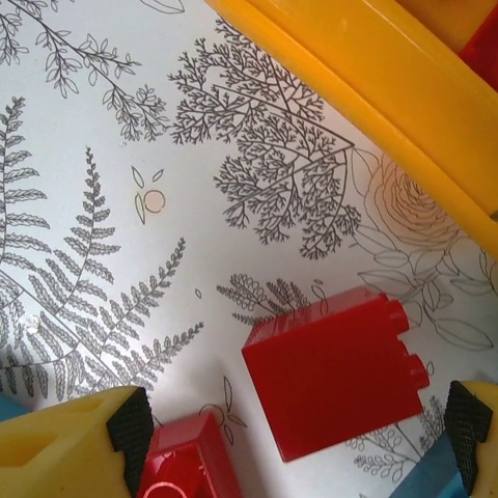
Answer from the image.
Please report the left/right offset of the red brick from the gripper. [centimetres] right: 1.0
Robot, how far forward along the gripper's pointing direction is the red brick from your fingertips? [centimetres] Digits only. 1.0
